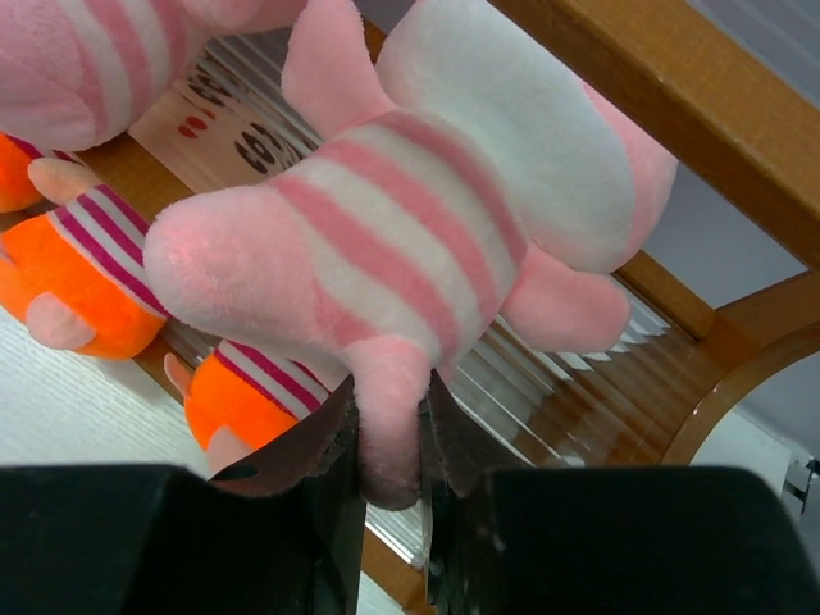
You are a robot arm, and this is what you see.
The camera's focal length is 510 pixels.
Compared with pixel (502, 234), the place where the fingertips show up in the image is lower.
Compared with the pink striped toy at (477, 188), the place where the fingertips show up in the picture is lower.
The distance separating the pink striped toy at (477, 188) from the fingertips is 5.8 cm.
